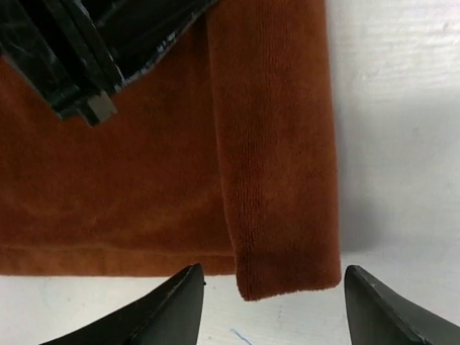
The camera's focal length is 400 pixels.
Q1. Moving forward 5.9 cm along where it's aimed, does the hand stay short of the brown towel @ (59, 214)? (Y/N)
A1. Y

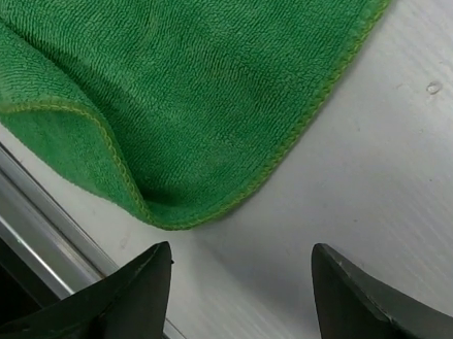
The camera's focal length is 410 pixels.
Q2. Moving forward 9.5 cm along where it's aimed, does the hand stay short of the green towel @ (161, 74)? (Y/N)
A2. N

